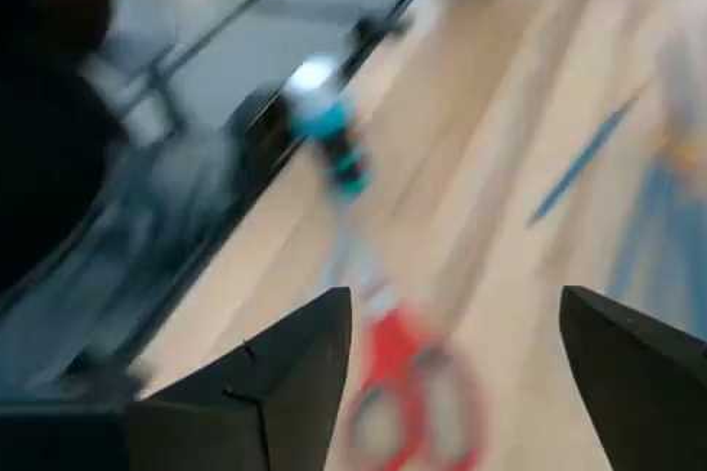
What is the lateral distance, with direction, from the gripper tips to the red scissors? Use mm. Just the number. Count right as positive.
-8
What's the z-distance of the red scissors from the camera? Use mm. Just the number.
254
